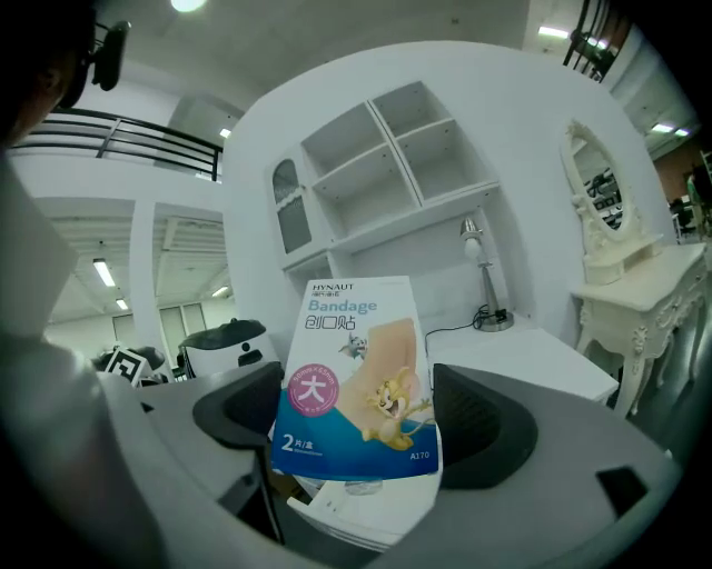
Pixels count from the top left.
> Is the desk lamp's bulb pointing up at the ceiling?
No, it points downward.
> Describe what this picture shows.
A gripper holds a blue and white bandage box with cartoon characters on it, in front of a white desk with shelves, a lamp and an ornate dressing table nearby.
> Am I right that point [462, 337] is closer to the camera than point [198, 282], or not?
Yep
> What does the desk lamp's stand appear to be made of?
It appears to be made of shiny metal.
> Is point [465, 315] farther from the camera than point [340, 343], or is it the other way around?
point [465, 315]
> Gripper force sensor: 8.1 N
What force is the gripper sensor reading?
The gripper force sensor reads 8.1 N.
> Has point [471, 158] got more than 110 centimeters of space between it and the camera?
Nope
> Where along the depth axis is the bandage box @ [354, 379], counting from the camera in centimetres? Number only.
7.9
